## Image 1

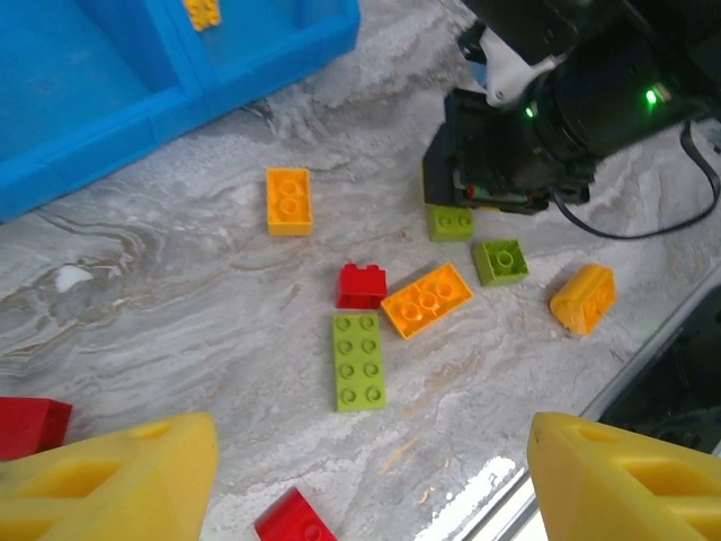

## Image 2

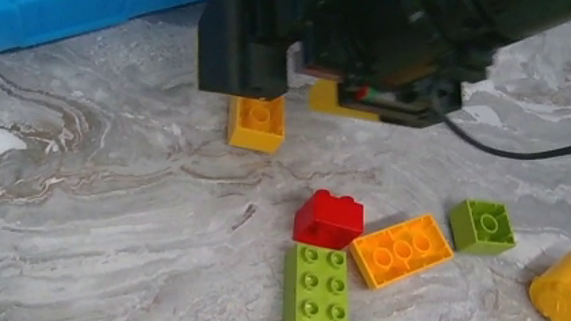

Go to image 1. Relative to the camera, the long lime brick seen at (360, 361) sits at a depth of 292 millimetres.
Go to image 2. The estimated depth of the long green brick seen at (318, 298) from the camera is 297 millimetres.
